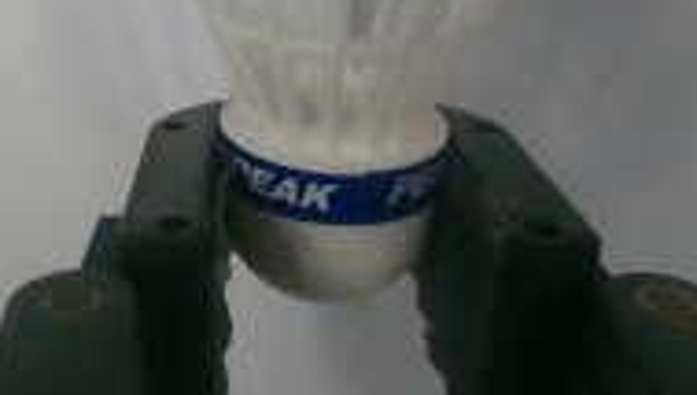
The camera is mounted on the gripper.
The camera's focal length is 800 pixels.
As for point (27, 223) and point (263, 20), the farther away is point (27, 223).
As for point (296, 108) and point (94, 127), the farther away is point (94, 127).
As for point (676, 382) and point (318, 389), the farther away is point (318, 389).
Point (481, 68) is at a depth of 140 millimeters.
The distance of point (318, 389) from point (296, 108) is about 94 millimeters.
